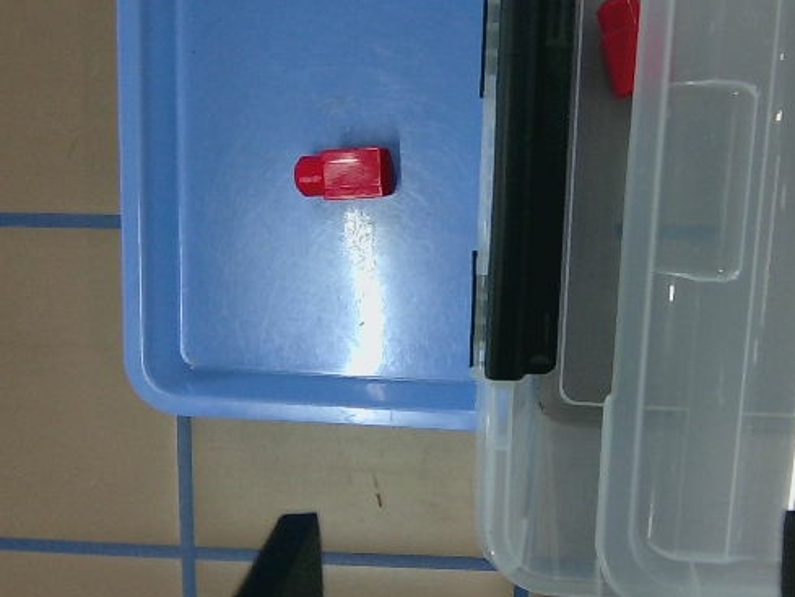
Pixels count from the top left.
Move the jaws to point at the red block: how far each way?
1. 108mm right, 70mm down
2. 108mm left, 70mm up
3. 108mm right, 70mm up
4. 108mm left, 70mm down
2
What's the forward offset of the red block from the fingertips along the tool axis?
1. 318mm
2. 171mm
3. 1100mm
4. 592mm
1
